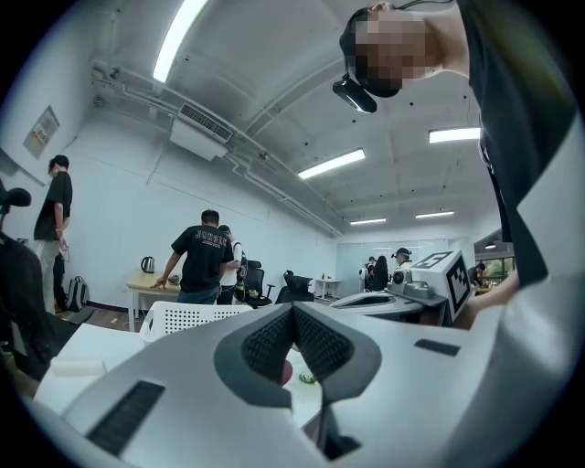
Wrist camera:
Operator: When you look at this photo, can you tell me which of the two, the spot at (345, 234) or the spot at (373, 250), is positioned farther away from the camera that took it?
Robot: The spot at (345, 234), by depth.
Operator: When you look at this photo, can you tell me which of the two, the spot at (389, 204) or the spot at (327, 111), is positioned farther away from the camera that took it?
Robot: The spot at (389, 204), by depth.
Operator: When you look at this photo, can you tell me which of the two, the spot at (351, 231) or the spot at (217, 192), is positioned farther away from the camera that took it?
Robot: The spot at (351, 231), by depth.
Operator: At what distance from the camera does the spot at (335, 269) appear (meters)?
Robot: Its depth is about 5.91 m.
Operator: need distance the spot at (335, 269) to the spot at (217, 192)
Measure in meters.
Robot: Somewhere around 5.39 m.
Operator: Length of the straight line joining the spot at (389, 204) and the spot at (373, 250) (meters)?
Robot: Close to 1.93 m.
